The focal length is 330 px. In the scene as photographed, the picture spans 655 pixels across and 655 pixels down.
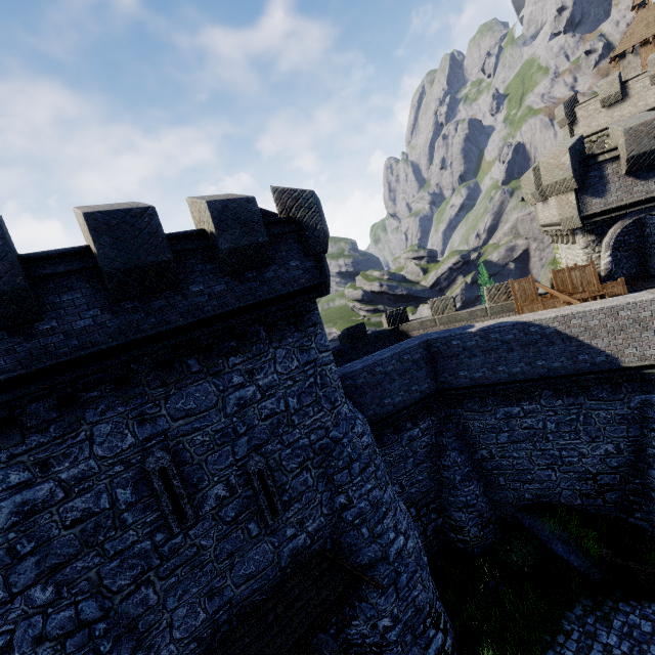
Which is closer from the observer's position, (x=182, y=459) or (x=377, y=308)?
(x=182, y=459)

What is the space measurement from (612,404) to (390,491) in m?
10.1

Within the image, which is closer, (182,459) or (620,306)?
(182,459)

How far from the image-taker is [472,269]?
7162 centimetres

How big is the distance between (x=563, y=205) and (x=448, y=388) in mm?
10389

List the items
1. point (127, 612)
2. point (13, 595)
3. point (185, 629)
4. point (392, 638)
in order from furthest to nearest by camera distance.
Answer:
1. point (392, 638)
2. point (185, 629)
3. point (127, 612)
4. point (13, 595)

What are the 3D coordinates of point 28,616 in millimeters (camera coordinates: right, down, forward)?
(-5756, 5559, 6297)

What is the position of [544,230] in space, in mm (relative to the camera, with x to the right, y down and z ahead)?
(13292, -5911, 20016)

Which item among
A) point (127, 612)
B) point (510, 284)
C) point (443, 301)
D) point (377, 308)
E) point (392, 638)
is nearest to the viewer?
point (127, 612)

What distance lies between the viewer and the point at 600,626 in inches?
459

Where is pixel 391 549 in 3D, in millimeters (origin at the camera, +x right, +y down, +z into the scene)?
(2158, 7474, 11047)

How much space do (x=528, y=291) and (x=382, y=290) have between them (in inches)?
2168

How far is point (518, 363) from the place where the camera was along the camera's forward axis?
14.1m

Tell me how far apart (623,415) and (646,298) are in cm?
499

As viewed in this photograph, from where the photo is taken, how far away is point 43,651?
20.4 feet

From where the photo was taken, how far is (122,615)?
7.28m

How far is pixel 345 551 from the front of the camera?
1076 centimetres

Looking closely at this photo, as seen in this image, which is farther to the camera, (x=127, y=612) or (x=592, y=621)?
(x=592, y=621)

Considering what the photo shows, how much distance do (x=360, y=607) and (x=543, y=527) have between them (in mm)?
9693

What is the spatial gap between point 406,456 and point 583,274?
12.2 m

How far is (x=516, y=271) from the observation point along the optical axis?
7362 centimetres

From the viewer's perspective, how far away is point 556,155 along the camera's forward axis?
15.0 m

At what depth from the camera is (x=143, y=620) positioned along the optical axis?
7.51 m
